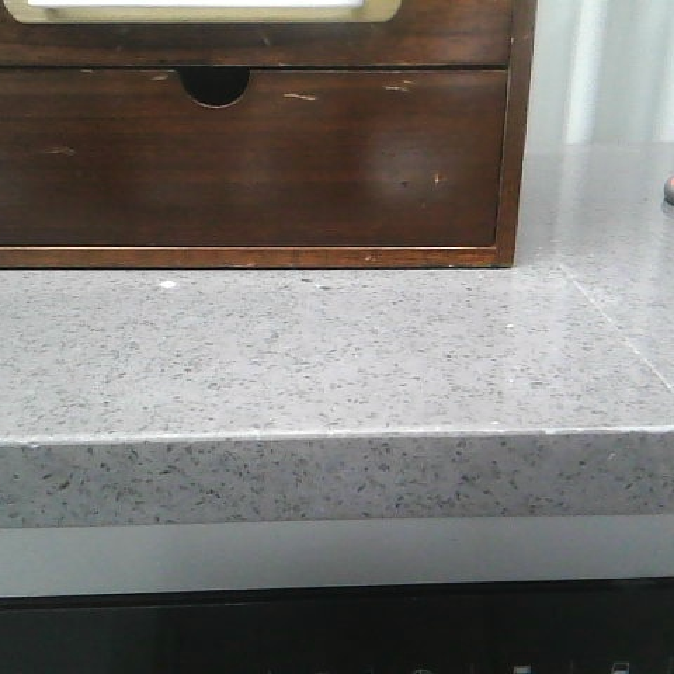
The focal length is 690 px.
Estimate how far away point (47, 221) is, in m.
0.41
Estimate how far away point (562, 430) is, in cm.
26.0
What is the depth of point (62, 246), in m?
0.42
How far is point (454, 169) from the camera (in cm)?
39.7
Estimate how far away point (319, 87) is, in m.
0.38
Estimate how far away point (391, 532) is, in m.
0.30
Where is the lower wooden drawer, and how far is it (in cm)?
(23, 159), 39.7 cm
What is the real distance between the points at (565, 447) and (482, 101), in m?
0.21
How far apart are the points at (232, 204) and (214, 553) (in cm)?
20.2
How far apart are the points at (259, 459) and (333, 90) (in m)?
0.22
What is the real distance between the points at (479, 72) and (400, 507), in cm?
24.2
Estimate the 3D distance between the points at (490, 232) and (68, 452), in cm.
26.3
